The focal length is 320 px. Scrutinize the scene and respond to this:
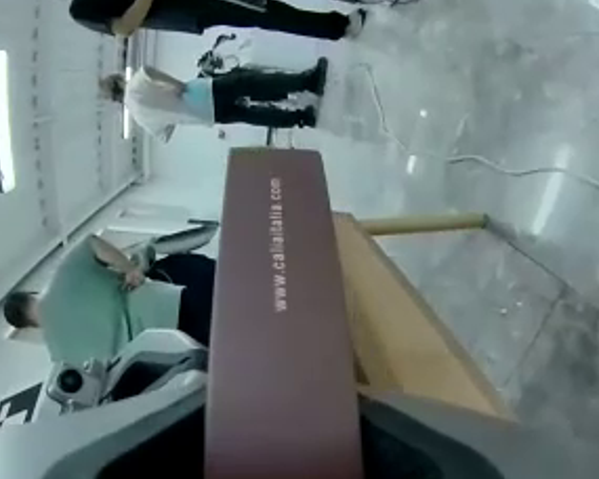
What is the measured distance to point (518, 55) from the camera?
1.799 feet

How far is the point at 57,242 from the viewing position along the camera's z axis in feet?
10.36

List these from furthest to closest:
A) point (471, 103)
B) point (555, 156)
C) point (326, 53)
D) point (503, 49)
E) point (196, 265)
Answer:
point (326, 53) → point (196, 265) → point (471, 103) → point (503, 49) → point (555, 156)

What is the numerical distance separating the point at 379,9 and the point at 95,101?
4.39m

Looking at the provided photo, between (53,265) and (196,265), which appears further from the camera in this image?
(53,265)

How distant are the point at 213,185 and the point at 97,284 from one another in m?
4.87

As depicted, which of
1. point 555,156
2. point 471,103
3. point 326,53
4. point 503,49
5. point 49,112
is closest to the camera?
point 555,156

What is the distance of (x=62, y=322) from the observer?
1204 millimetres

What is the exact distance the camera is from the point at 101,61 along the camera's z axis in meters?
3.77

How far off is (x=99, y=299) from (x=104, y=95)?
1708mm

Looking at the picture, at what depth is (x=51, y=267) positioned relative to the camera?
304.1 centimetres

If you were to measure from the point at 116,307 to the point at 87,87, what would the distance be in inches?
153.94

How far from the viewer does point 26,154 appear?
2.61m

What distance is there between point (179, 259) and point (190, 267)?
8.2 centimetres

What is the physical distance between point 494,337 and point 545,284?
165 millimetres

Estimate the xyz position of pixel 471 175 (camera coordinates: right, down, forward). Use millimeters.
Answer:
(420, -152, 722)

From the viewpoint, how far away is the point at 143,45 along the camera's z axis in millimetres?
4530

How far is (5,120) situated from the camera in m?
1.85

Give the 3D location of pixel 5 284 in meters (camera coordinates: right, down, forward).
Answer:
(-2.753, 0.461, 2.291)

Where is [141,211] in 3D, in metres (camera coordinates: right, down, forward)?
(-2.599, -0.458, 4.866)

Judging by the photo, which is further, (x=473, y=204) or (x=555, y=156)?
(x=473, y=204)

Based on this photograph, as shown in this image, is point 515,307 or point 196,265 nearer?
point 515,307

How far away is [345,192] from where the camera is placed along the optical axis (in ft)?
5.33
